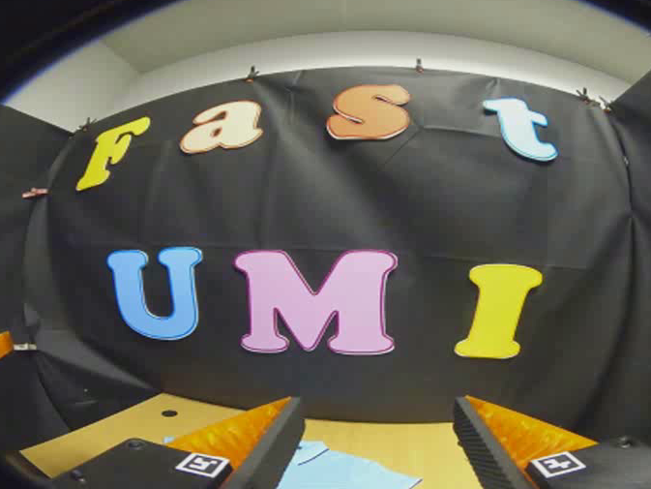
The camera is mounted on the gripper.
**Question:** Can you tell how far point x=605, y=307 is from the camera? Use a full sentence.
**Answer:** From the viewpoint of this photo, point x=605, y=307 is 20 in away.

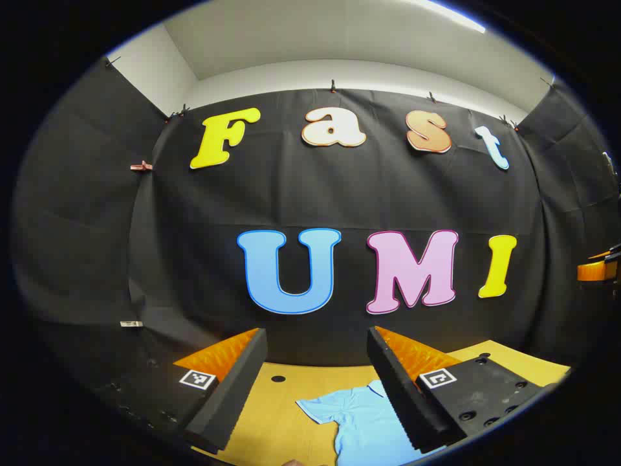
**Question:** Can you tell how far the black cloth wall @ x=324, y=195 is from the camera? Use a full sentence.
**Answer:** From the viewpoint of this photo, the black cloth wall @ x=324, y=195 is 26 in away.

